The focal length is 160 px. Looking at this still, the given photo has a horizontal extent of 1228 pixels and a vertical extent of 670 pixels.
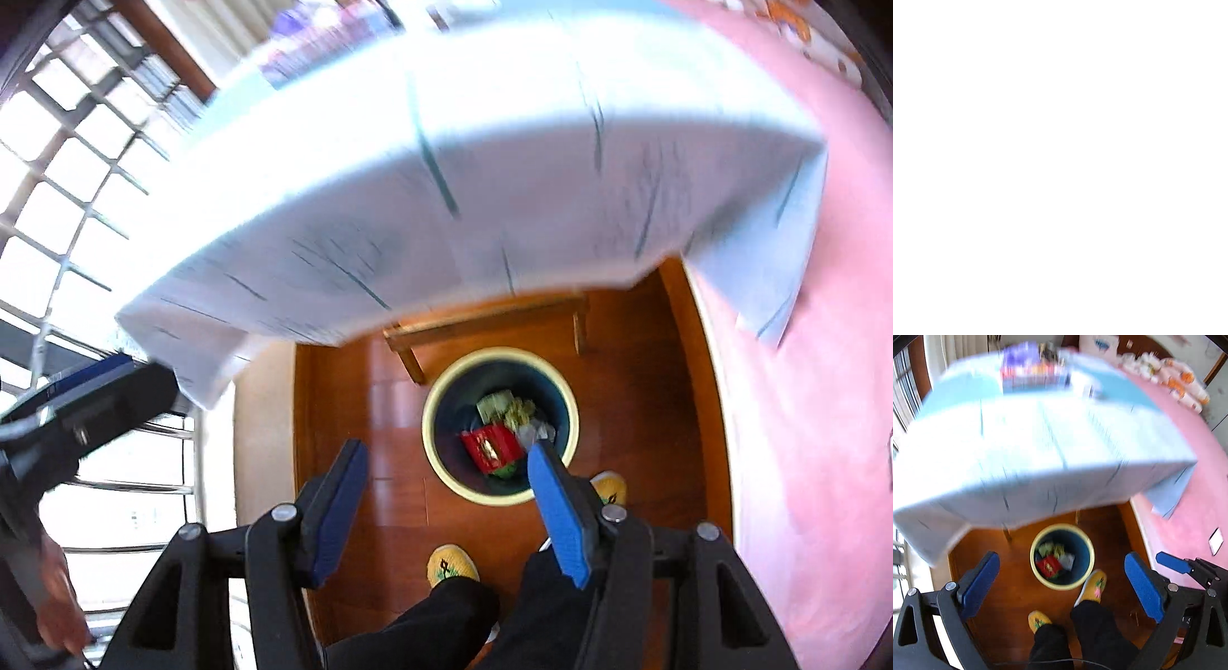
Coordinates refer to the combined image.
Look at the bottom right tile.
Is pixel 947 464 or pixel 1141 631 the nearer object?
pixel 947 464

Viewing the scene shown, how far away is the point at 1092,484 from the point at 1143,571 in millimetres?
184

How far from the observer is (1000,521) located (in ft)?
0.885

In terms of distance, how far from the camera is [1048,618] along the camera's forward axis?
0.631m

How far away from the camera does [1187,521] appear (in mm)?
416

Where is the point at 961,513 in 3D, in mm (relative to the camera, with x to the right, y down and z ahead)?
(-144, 14, 197)

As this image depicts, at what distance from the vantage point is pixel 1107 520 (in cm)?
91.6

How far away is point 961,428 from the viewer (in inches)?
7.44

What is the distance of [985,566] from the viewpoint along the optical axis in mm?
84

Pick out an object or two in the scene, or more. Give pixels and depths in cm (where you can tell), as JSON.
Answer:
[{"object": "red packet", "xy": [1048, 565], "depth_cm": 69.2}, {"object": "blurred table", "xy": [1035, 451], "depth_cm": 19.3}, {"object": "bin", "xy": [1035, 566]}]

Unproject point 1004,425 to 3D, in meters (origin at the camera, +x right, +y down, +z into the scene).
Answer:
(-0.082, -0.113, 0.203)

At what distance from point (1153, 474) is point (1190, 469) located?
180 millimetres

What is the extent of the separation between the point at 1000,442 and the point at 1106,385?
350 millimetres

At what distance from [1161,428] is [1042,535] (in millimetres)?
510

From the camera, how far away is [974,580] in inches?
2.73

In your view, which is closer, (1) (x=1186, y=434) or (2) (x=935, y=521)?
(2) (x=935, y=521)

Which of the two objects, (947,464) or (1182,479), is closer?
(947,464)

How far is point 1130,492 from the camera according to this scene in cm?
35.9
